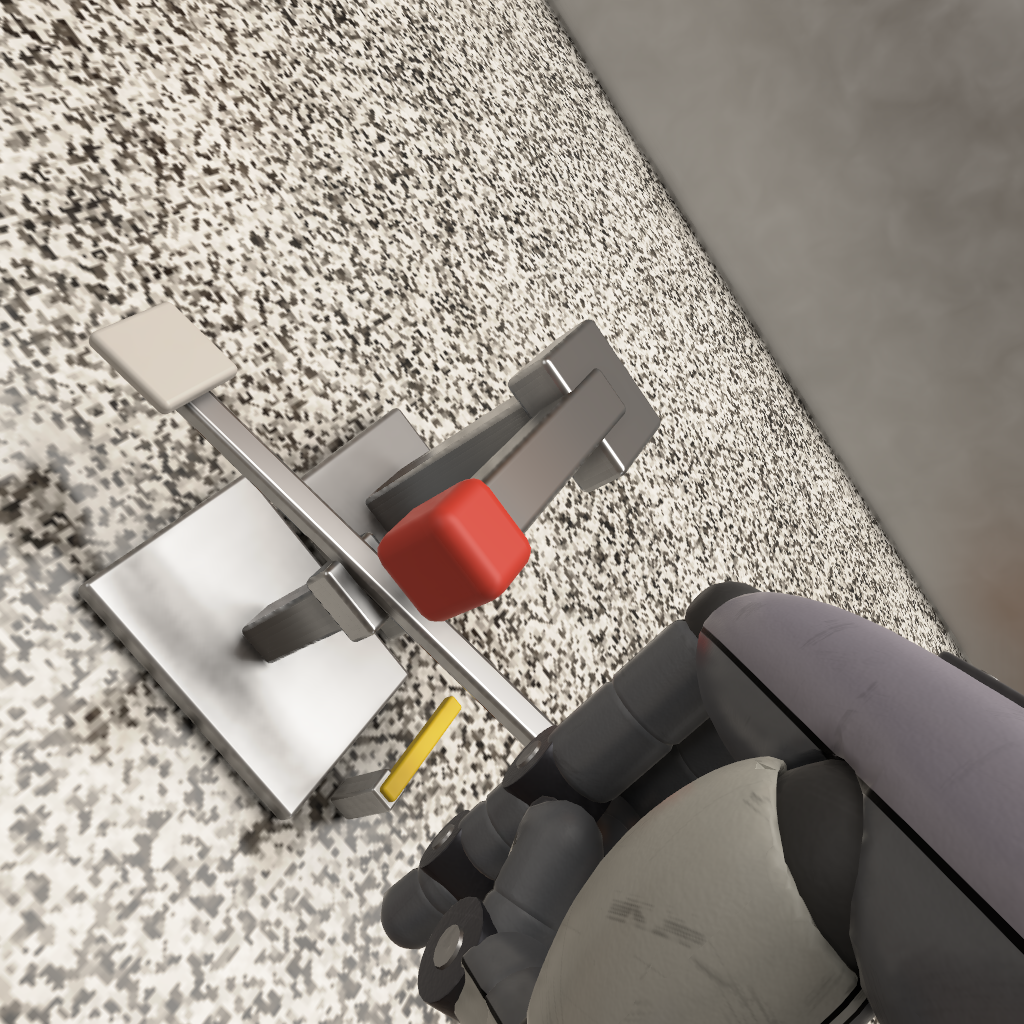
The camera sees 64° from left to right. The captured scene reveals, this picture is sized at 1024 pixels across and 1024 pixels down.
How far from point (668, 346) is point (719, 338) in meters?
0.133

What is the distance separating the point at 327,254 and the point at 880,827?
570 mm

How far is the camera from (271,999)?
37.6 centimetres

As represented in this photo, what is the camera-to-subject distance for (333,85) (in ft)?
2.122

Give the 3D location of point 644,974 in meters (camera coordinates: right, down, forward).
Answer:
(0.012, 0.041, 0.073)

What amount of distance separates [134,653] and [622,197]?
76.6 cm

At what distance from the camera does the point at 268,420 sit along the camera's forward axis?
48.9cm

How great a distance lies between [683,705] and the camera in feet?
0.394

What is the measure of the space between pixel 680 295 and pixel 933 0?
0.371 m

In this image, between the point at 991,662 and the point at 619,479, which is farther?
the point at 991,662

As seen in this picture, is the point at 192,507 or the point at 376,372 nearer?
the point at 192,507

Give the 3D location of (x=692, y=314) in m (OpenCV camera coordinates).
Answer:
(0.212, -0.232, 0.960)

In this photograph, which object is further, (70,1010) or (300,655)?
(300,655)

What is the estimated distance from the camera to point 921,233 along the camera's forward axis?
36.68 inches

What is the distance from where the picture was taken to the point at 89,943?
335 mm

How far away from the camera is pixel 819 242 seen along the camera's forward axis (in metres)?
0.985

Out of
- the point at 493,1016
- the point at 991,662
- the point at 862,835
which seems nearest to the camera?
the point at 862,835

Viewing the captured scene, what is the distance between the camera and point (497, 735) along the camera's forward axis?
1.724 feet

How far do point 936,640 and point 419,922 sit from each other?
3.850ft

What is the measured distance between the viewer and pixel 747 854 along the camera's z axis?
72 mm

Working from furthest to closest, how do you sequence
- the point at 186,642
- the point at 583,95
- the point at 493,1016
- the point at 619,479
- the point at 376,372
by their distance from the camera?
1. the point at 583,95
2. the point at 619,479
3. the point at 376,372
4. the point at 186,642
5. the point at 493,1016

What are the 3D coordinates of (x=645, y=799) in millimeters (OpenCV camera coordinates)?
(23, 49, 139)

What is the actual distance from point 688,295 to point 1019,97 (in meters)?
0.374
